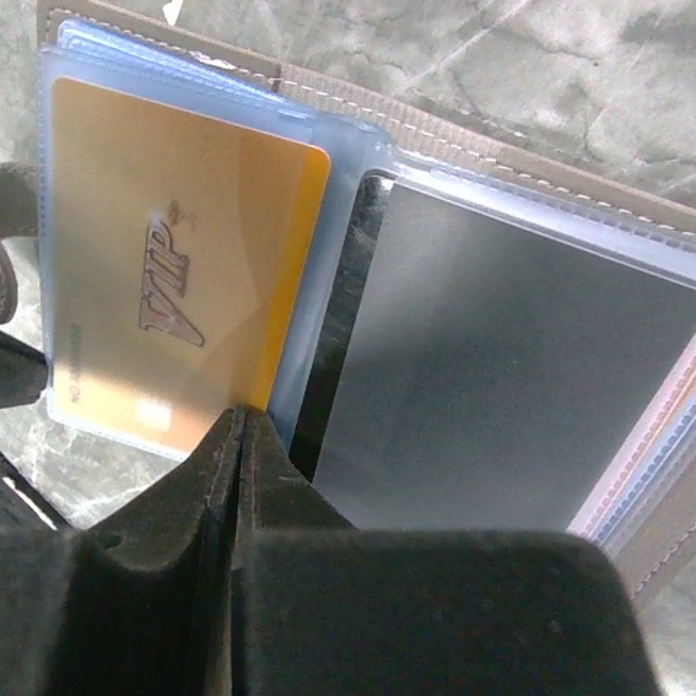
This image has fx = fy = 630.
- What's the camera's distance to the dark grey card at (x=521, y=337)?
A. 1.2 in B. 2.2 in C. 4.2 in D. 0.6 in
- C
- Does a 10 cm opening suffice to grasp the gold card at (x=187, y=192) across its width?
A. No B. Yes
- B
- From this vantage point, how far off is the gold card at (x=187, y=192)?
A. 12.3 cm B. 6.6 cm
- A
